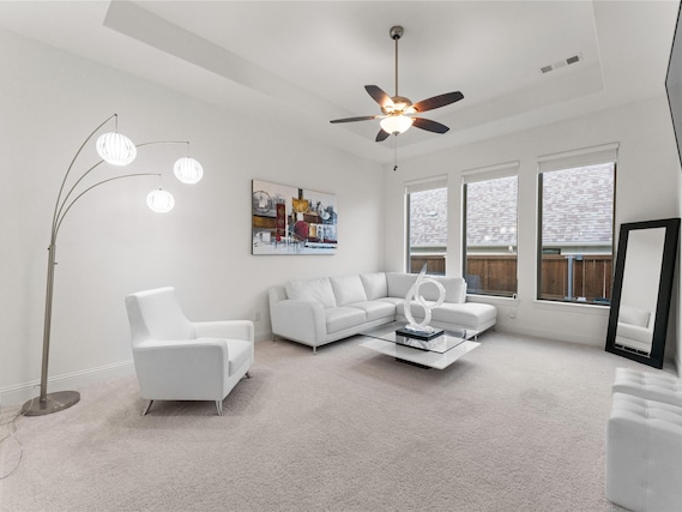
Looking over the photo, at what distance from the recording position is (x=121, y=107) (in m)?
3.16

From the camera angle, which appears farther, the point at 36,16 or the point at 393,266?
the point at 393,266

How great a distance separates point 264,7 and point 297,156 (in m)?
2.22

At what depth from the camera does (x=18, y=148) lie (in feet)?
8.71

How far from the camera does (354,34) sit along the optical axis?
2948mm

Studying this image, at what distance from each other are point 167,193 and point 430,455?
304cm

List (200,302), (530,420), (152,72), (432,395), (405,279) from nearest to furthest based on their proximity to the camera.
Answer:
1. (530,420)
2. (432,395)
3. (152,72)
4. (200,302)
5. (405,279)

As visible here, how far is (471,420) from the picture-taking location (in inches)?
90.0

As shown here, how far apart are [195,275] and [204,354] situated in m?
1.60

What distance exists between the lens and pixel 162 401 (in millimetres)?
2685

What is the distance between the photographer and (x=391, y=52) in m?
3.21

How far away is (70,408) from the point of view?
2.52m

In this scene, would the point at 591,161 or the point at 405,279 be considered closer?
the point at 591,161

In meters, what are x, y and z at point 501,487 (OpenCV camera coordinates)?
(0.84, 1.21, 1.65)

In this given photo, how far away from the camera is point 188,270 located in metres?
3.68

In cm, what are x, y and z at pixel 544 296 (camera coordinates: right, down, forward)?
(289, 58, 447)

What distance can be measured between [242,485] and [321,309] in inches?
89.6

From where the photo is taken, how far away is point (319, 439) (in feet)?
6.89

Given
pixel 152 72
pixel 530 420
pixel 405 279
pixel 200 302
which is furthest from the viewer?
pixel 405 279

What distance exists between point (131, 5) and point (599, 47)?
3941mm

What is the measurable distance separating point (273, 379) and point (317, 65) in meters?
3.28

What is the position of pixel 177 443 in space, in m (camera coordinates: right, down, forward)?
(-1.04, 1.20, 2.08)

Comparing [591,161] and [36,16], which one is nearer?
[36,16]
